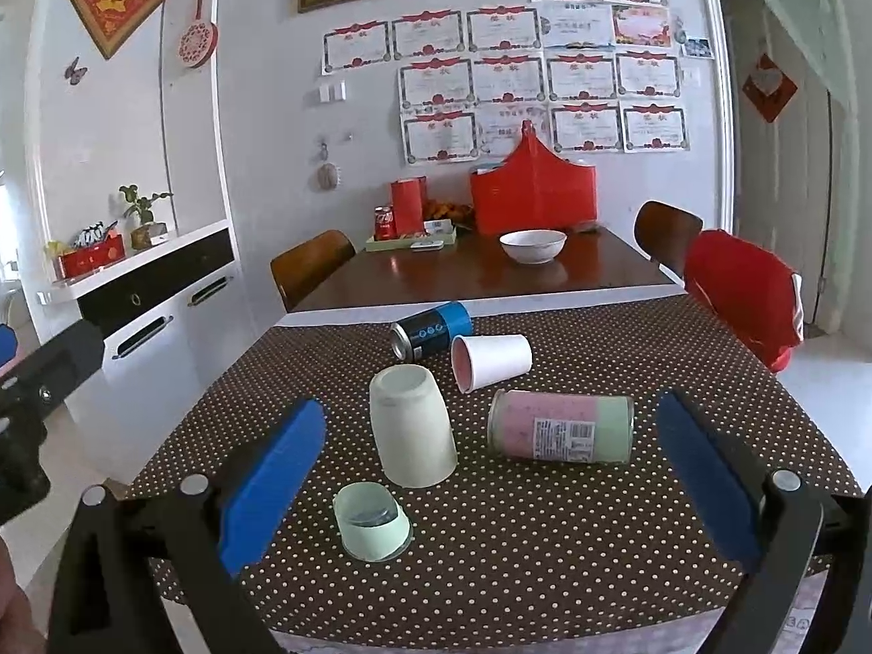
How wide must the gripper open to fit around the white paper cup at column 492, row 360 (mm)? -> 63 millimetres
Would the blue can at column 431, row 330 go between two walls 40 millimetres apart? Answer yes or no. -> no
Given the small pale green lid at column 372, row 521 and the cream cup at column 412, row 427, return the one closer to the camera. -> the small pale green lid
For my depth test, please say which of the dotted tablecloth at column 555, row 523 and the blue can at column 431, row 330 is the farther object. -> the blue can
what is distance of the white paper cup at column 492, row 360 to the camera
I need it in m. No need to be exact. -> 0.51 metres
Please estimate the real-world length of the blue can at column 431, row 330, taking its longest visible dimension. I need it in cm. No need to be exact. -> 13 centimetres
